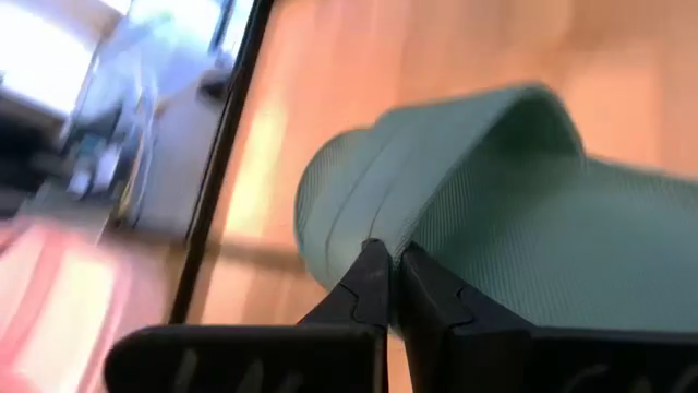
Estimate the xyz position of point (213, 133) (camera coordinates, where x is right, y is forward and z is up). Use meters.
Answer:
(-0.191, 0.483, 0.091)

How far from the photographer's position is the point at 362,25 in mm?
399

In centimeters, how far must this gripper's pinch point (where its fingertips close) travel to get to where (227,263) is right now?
32.7

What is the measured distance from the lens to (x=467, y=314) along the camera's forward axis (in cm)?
6.4

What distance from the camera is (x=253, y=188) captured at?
414 mm

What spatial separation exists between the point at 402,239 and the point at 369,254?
0.013m

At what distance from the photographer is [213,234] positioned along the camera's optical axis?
0.431 m

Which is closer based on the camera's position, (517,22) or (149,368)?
(149,368)

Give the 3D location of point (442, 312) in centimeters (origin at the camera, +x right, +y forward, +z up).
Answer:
(1.6, 6.4, -2.1)

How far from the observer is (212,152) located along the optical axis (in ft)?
1.532

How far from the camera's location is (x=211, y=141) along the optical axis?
47.7 cm

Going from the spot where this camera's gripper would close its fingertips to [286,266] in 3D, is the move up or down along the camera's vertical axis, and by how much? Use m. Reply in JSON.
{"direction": "down", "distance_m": 0.046}

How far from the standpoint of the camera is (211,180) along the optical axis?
45.2 cm

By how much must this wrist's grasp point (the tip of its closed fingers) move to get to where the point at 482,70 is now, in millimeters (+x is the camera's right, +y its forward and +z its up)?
(99, 184, 127)

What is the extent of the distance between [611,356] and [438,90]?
11.93 inches

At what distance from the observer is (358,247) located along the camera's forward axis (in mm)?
122

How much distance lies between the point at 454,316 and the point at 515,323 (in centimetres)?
1.0

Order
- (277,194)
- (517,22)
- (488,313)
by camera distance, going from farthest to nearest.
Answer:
(277,194)
(517,22)
(488,313)

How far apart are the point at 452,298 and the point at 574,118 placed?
0.748 feet

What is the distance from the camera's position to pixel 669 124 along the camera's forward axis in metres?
0.209

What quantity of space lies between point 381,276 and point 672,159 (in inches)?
8.68

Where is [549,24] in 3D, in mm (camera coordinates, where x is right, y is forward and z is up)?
(153, 272, 137)

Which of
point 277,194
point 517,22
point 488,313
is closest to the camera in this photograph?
point 488,313

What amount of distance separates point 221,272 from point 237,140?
17.5 cm

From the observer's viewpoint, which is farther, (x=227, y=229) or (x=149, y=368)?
(x=227, y=229)

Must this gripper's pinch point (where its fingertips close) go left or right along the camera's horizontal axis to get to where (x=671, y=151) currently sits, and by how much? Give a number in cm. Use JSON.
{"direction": "right", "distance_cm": 17.6}

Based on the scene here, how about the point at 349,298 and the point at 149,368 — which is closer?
the point at 149,368
